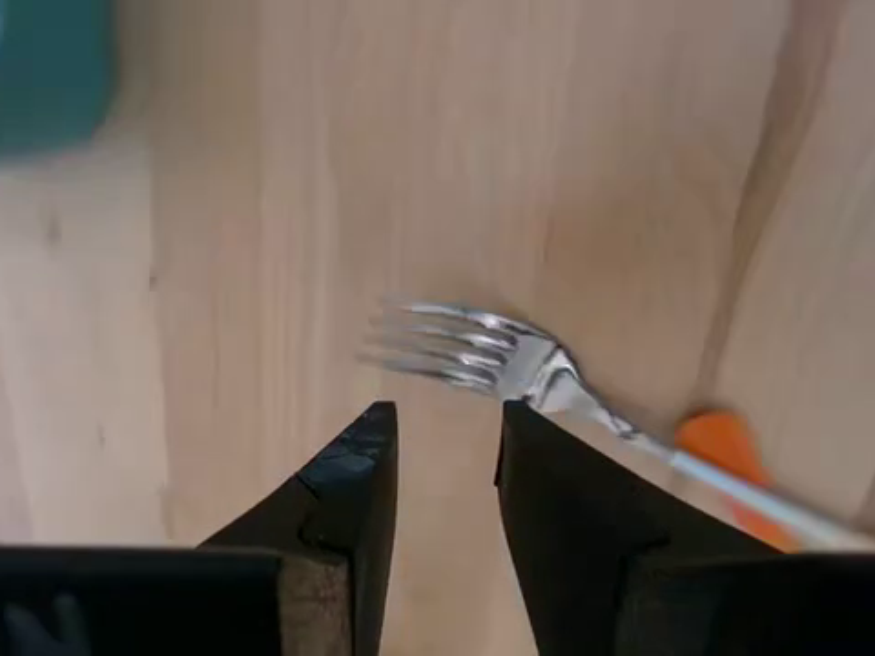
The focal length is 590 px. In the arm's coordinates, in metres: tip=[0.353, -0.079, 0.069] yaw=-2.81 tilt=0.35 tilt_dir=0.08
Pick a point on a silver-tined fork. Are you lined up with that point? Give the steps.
Silver-tined fork: at (458, 345)
Spot straight below the gripper: (503, 336)
Error right in the picture ~ -0.014 m
Error up in the picture ~ -0.004 m
Picture right, in the arm's axes = (cos(yaw), sin(yaw)) = (cos(-2.81), sin(-2.81)) = (-0.946, -0.326)
Picture up, in the arm's axes = (-sin(yaw), cos(yaw)) = (0.326, -0.946)
Move = error right * picture right + error up * picture up = -0.014 * (-0.946, -0.326) + (-0.004) * (0.326, -0.946) = (0.012, 0.008) m
New position = tip + move = (0.353, -0.079) + (0.012, 0.008) = (0.365, -0.071) m
Length of the move = sqrt(0.012**2 + 0.008**2) = 0.014 m
Lined up (within 0.02 m)? 0.014 < 0.02, so yes
